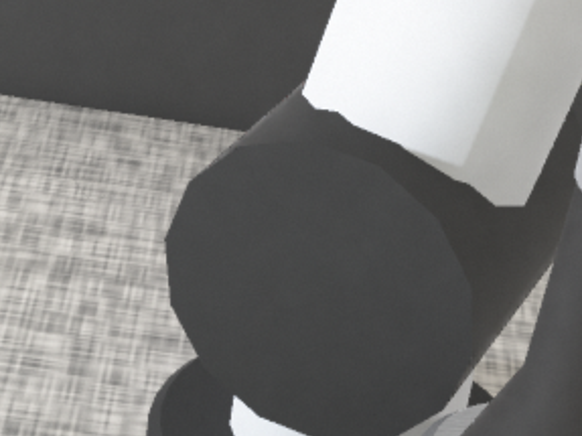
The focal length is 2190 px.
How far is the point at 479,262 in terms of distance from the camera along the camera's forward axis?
2.123ft

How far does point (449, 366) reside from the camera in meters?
0.654

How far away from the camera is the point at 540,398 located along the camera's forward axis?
16.68 inches

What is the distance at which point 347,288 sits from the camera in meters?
0.658

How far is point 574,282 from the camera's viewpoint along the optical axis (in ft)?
1.346

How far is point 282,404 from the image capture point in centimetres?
68.7

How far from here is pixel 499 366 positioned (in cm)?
86.7

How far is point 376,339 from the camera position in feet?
2.170

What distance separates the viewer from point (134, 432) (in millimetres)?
796
